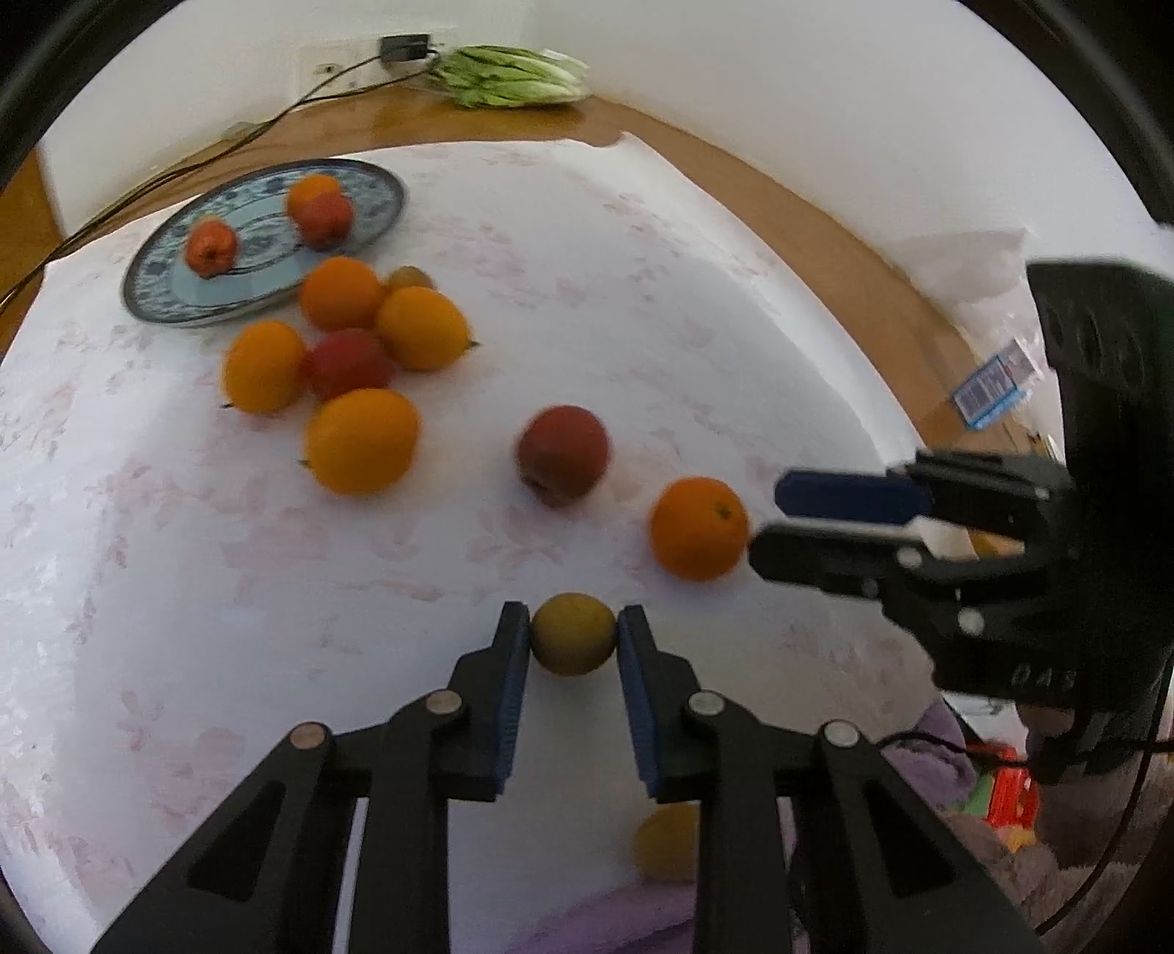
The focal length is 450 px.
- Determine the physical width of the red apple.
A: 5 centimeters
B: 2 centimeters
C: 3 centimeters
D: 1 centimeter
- C
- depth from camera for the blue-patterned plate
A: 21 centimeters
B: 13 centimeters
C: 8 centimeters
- A
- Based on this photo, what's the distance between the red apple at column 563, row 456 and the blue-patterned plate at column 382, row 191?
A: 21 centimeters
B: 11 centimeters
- A
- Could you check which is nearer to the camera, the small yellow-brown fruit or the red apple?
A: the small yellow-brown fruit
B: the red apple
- A
